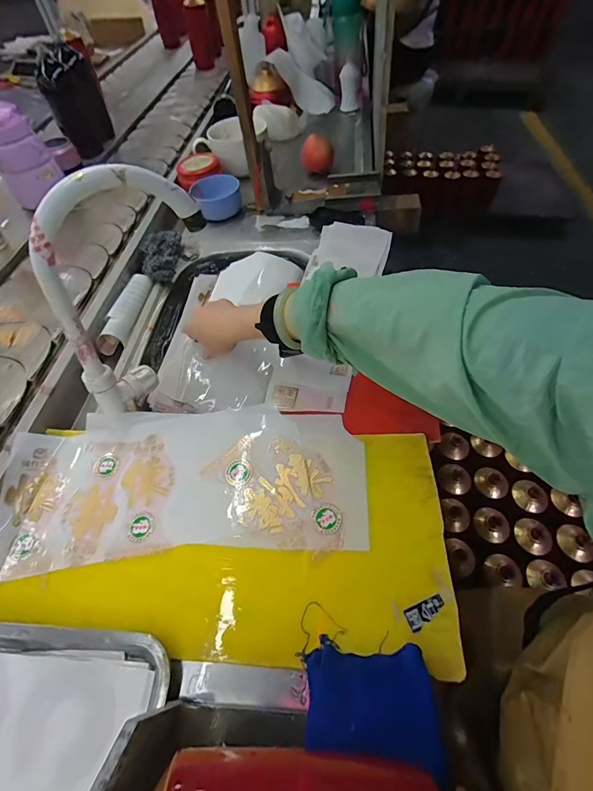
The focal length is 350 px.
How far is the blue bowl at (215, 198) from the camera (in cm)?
78.4
